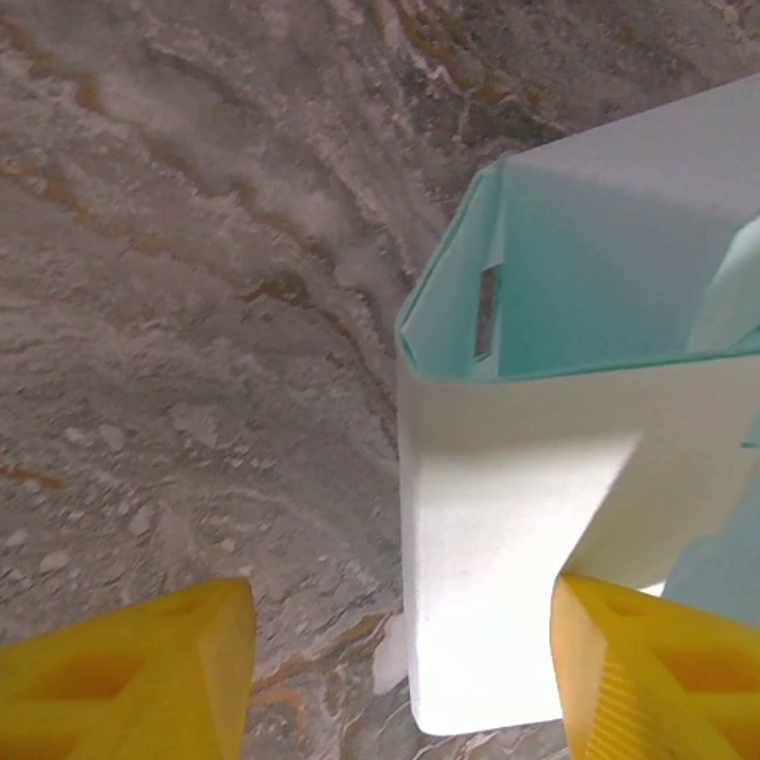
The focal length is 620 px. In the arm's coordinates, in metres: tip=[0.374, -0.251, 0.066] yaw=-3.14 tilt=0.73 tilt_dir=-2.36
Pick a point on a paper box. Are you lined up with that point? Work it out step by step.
Paper box: at (512, 570)
Going straight down, the gripper lands at: (282, 552)
Offset right in the picture ≈ 0.012 m
Offset up in the picture ≈ 0.007 m (measured parallel to the ground, though from here the point appears below the landing spot)
Picture right, in the arm's axes = (cos(yaw), sin(yaw)) = (cos(-3.14), sin(-3.14)) = (-1.000, -0.002)
Picture up, in the arm's axes = (-sin(yaw), cos(yaw)) = (0.002, -1.000)
Move = offset right × picture right + offset up × picture up = 0.012 × (-1.000, -0.002) + 0.007 × (0.002, -1.000) = (-0.012, -0.007) m
Goal = tip + move = (0.374, -0.251) + (-0.012, -0.007) = (0.362, -0.258) m
Distance to move = √((-0.012)² + (-0.007)²) = 0.014 m
Lined up (within 0.02 m)? 0.014 < 0.02, so yes
